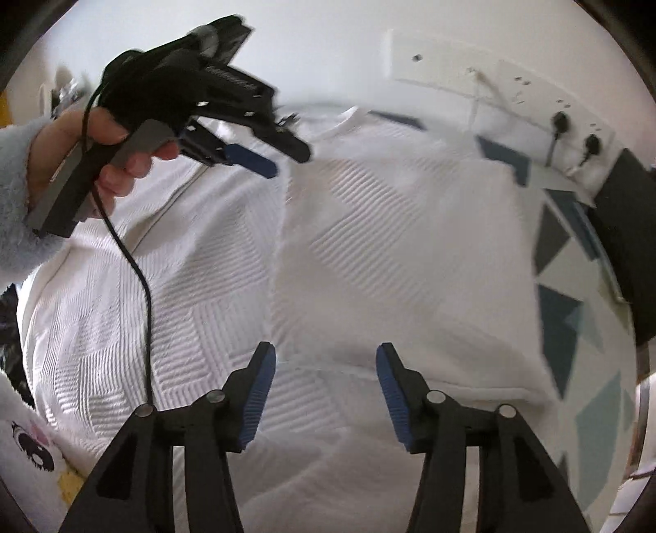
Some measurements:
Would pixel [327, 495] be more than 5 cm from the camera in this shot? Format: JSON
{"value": true}
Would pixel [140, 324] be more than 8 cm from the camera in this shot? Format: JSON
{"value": true}
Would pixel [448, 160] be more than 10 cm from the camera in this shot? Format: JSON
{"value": true}
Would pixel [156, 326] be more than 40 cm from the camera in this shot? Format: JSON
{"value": false}
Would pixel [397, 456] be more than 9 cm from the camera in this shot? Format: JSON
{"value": true}
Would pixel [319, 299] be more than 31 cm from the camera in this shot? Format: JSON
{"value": false}
